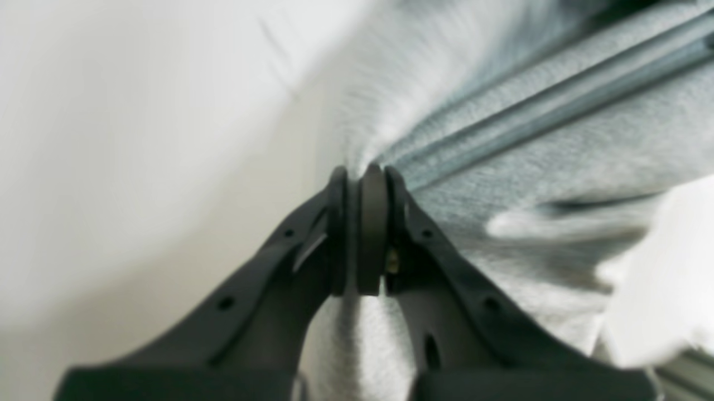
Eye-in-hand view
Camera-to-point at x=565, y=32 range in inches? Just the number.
5
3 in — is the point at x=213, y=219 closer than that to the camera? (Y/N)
N.
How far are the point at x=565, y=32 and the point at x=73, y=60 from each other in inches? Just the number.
8
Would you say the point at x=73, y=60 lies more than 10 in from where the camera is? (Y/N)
N.
